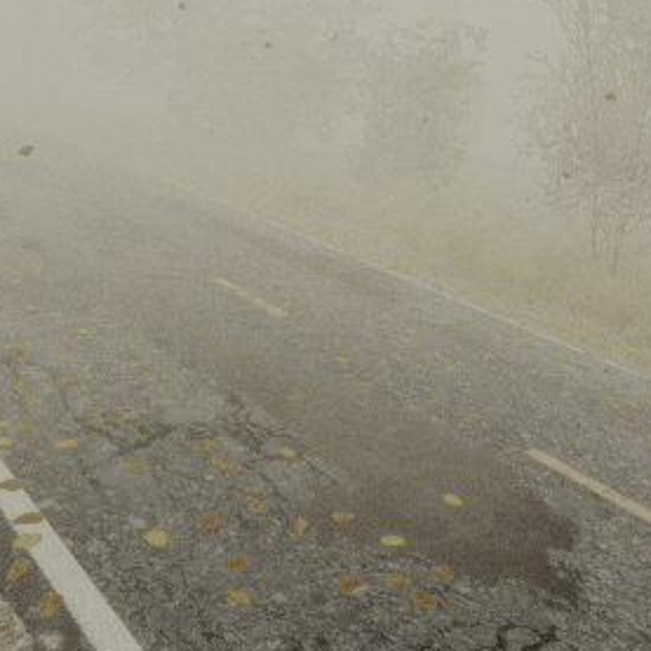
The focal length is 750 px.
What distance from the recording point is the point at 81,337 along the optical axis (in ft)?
24.7

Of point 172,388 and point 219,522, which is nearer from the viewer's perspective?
point 219,522

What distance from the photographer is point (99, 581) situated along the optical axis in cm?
450

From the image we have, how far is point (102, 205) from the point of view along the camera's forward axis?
1315 cm

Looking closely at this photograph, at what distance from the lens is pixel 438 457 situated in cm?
616

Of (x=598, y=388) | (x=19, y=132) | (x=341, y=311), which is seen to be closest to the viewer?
(x=598, y=388)

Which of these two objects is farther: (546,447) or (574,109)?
(574,109)

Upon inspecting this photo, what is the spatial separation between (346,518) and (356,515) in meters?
0.09

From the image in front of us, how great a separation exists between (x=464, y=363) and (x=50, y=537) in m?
4.80

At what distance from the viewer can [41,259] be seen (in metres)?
9.63

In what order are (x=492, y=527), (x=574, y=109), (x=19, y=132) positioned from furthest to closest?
(x=19, y=132) → (x=574, y=109) → (x=492, y=527)

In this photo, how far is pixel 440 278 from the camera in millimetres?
13002

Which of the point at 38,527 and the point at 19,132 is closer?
the point at 38,527

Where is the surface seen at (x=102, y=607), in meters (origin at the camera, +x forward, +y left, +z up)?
(4.33, 1.08, -1.35)

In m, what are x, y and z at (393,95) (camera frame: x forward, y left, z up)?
(22.48, -2.14, 7.23)

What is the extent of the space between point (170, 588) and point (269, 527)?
757 millimetres

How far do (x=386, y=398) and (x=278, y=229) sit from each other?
783cm

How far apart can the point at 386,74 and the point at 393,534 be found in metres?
19.5

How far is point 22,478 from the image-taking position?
5312 millimetres

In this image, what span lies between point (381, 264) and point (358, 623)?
927 centimetres

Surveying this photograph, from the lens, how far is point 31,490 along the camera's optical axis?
17.1 ft

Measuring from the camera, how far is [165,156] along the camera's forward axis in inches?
881

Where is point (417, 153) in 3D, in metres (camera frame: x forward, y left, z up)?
(21.70, -2.76, 5.16)
